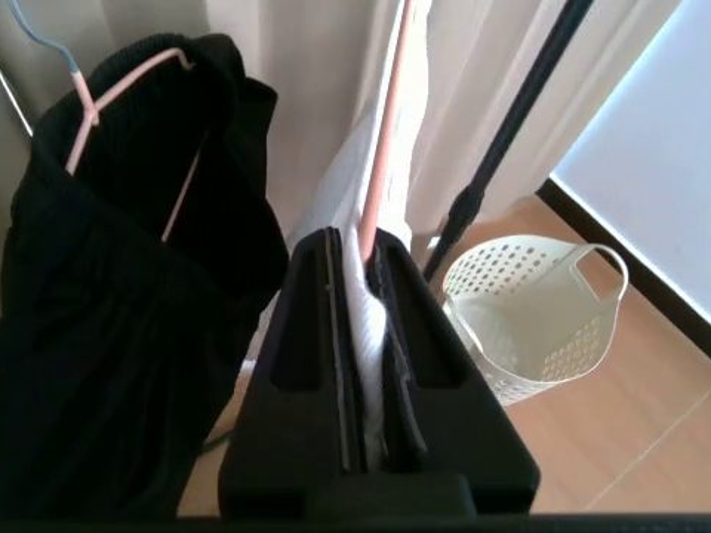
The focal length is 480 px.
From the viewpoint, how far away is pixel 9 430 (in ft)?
0.634

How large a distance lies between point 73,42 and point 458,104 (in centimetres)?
59.3

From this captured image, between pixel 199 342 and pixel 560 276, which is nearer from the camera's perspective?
pixel 199 342

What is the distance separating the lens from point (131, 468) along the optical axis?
26.1 centimetres

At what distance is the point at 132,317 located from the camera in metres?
0.244

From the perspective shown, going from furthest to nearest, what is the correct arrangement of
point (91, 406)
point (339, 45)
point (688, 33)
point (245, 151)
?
1. point (688, 33)
2. point (339, 45)
3. point (245, 151)
4. point (91, 406)

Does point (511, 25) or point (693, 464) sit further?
point (693, 464)

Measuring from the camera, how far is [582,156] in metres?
1.489

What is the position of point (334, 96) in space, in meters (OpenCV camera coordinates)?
(-0.031, -0.237, 0.668)

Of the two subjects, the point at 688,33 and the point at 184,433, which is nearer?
the point at 184,433

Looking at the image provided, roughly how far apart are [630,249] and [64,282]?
162.3 cm

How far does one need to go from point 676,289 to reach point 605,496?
2.119ft

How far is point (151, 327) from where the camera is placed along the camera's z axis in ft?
0.851

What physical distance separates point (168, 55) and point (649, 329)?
5.312 ft

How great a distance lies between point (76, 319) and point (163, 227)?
0.146 meters

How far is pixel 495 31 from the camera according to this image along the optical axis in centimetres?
71.8

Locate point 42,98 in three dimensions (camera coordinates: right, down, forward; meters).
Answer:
(-0.336, -0.181, 0.482)

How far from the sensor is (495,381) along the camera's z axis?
1.050 m

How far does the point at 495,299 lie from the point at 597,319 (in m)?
0.295

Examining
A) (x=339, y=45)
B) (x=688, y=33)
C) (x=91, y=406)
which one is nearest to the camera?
(x=91, y=406)

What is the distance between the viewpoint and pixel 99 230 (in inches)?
8.45

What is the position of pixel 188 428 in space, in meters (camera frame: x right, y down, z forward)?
(-0.113, 0.111, 0.315)

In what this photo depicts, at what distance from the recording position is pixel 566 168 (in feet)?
5.082
